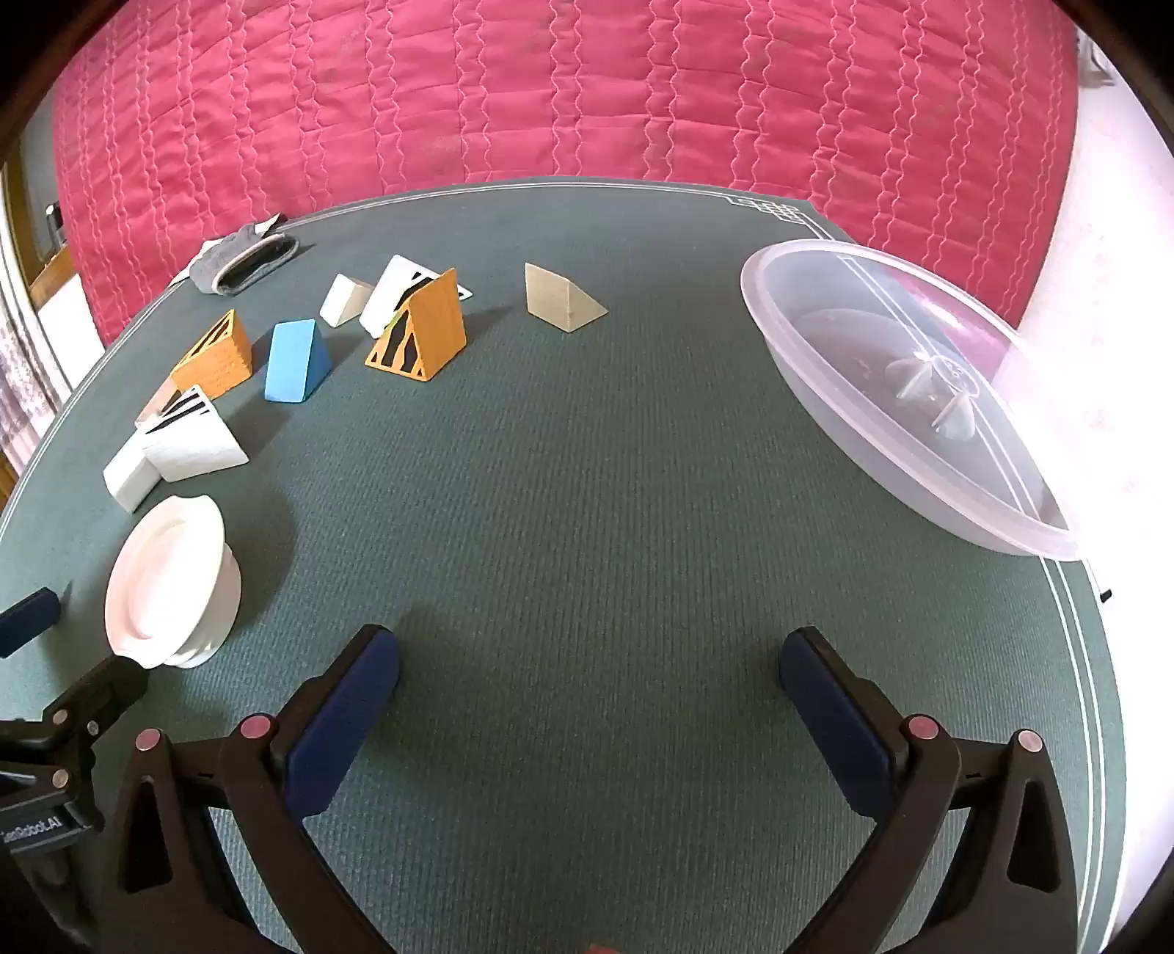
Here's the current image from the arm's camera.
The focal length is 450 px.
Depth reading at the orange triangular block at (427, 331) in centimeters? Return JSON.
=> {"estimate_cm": 16.3}
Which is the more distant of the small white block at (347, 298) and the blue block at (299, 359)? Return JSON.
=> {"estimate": "small white block"}
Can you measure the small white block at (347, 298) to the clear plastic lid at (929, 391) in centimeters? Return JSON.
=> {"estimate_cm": 31.6}
